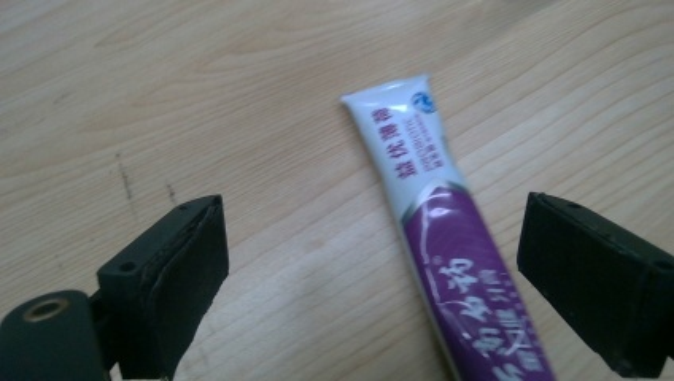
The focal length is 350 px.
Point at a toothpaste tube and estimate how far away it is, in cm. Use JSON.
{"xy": [491, 348], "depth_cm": 12.4}
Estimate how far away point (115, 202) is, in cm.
18.0
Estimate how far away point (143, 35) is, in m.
0.21
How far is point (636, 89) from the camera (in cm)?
17.1
